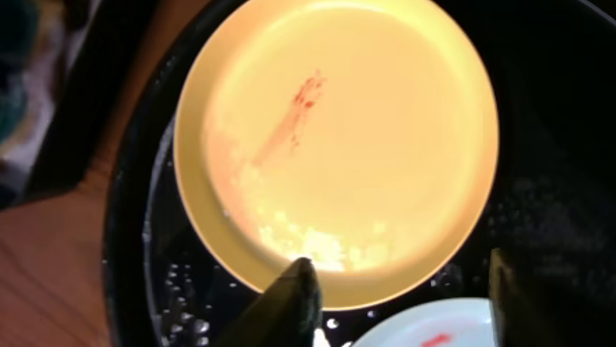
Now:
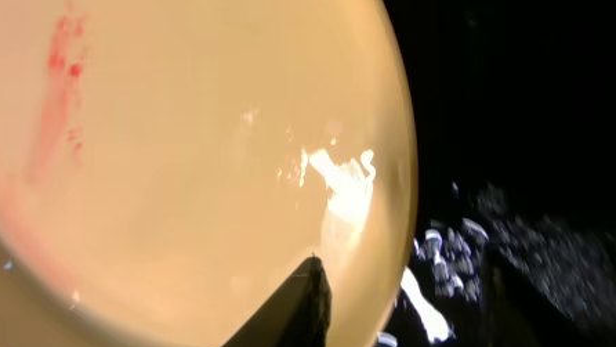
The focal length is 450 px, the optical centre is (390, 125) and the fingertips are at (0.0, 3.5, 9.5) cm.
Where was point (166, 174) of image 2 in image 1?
[350, 169]
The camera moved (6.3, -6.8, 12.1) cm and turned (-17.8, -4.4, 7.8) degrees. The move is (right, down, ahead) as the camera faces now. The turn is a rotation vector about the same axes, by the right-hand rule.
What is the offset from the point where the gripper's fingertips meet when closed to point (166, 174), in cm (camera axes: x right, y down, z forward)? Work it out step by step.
Match in image 1: (350, 169)
Lens distortion: small
Without the rotation = (350, 169) rotated by (17.8, 4.4, -7.8) degrees = (381, 31)
Shift in x = 381 - 166 = 215 px
Pixels from centre = 381 - 390 = -9 px
Depth = (focal length * move right - pixels from centre * move ahead) / shift = (450 * 6.3 - (-9) * 12.1) / 215 = (2835 - (-108.9)) / 215 = 2943.9 / 215 = 13.7 cm
Right of the camera = (x - centre x) * depth / focal length = (166 - 390) * 13.7 / 450 = -6.8 cm
Down from the camera = (y - centre y) * depth / focal length = (174 - 125) * 13.7 / 450 = 1.5 cm
Offset = (right, down, depth) - fingertips = (-6.8, 1.5, 13.7) - (0.0, 3.5, 9.5) = (-6.8, -2.0, 4.2) cm
Would closing now pinch that exact spot? no
